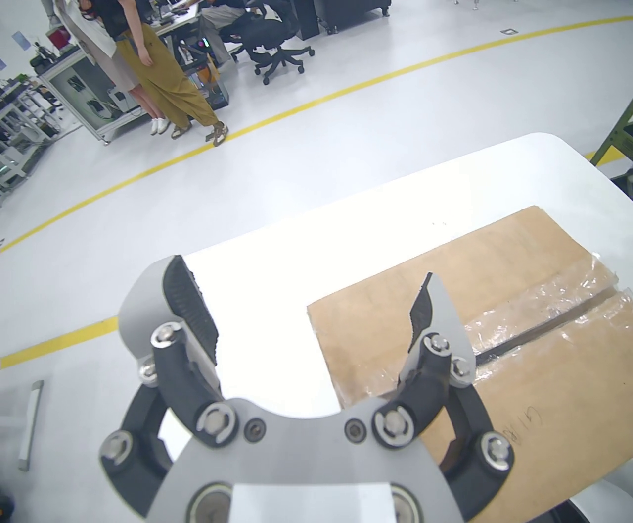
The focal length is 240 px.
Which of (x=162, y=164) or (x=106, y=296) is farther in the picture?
(x=162, y=164)

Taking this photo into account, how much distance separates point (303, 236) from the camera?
0.55 metres

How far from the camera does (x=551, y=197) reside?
0.43 metres

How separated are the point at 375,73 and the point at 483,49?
3.177 ft

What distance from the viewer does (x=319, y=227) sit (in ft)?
1.79

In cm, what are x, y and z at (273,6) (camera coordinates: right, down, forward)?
(-32.5, -245.2, 208.7)

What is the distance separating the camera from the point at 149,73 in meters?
1.62

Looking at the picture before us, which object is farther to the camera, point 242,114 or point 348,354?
point 242,114

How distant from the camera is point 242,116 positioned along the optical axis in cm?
218.2

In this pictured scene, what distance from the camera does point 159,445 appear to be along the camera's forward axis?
6.9 centimetres

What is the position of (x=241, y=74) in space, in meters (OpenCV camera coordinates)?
(-0.785, -2.248, 2.705)

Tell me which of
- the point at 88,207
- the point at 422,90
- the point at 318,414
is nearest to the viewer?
the point at 318,414

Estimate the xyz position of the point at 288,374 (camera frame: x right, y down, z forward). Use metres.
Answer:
(-0.034, 0.194, 0.413)

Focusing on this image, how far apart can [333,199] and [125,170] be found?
7.222 feet

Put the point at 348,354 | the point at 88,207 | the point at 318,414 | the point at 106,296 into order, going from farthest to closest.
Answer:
the point at 88,207
the point at 106,296
the point at 318,414
the point at 348,354

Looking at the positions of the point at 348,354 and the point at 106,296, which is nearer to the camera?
the point at 348,354

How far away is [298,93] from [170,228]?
1677 mm

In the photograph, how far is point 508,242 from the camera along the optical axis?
0.26 meters

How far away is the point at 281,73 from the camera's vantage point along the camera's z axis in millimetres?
2460

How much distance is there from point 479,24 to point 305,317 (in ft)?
11.62

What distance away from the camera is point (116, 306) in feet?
4.69

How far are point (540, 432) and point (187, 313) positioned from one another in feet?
0.93
